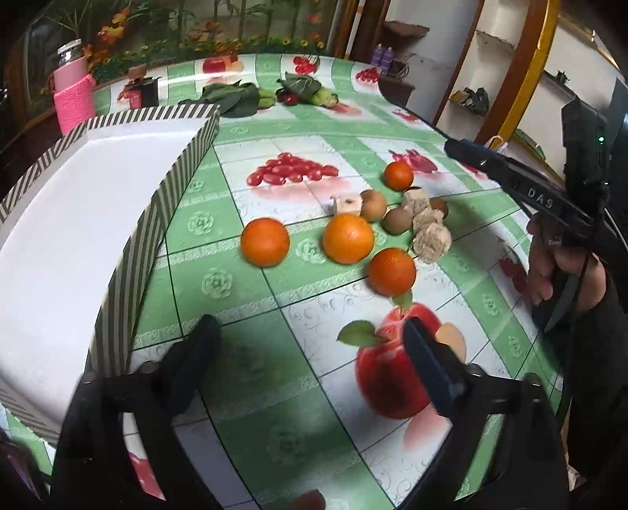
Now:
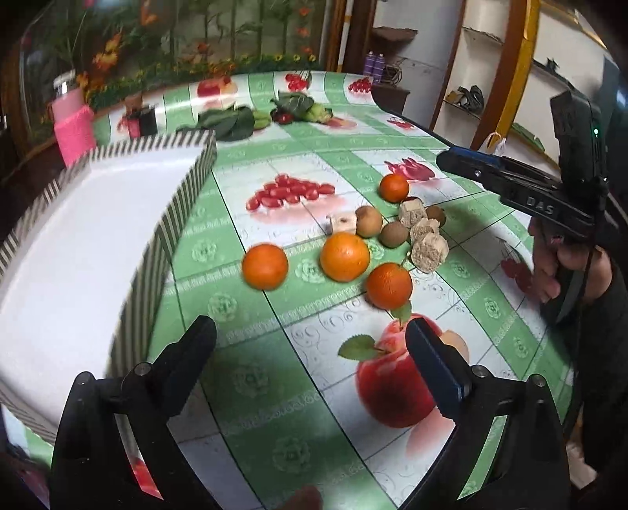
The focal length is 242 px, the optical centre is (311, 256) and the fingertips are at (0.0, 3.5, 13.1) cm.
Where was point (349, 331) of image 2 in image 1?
[349, 316]
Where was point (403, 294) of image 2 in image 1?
[407, 280]
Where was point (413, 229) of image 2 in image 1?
[417, 218]
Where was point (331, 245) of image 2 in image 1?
[336, 226]
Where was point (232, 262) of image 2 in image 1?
[230, 237]
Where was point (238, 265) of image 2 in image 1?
[236, 240]
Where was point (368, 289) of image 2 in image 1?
[371, 273]
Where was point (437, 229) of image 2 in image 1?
[441, 220]
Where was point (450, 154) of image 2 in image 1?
[458, 142]
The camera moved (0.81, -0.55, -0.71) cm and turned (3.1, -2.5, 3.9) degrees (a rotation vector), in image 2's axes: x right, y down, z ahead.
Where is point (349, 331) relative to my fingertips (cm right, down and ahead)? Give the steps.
Match in image 1: (349, 316)
Lens distortion: small
With the camera's turn undone = (349, 316) rotated by (-3.1, 2.5, -3.9) degrees = (365, 327)
Shift in x = 365 - 349 = 16 px
Pixels from centre = 365 - 311 = 54 px
Depth = (focal length * move right - pixels from centre * move ahead) / shift = (242 * 0.81 - 54 * (-0.71)) / 16 = (196.02 - (-38.34)) / 16 = 234.36 / 16 = 14.6 cm
Right of the camera ≈ 2.4 cm
Down from the camera ≈ 4.7 cm
Offset = (right, down, depth) - fingertips = (2.4, 4.7, 14.6) - (0.0, 3.5, 13.1) = (2.4, 1.2, 1.5) cm
Between the fingers? maybe
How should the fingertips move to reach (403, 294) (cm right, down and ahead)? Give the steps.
Match in image 1: (407, 280)
Lens distortion: small
With the camera's turn undone = (407, 280) rotated by (-3.1, 2.5, -3.9) degrees = (422, 287)
Shift in x = 422 - 403 = 19 px
Pixels from centre = 422 - 311 = 111 px
Depth = (focal length * move right - pixels from centre * move ahead) / shift = (242 * 0.81 - 111 * (-0.71)) / 19 = (196.02 - (-78.81)) / 19 = 274.83 / 19 = 14.5 cm
Right of the camera ≈ 5.9 cm
Down from the camera ≈ 2.4 cm
Offset = (right, down, depth) - fingertips = (5.9, 2.4, 14.5) - (0.0, 3.5, 13.1) = (5.9, -1.1, 1.4) cm
Between the fingers? no
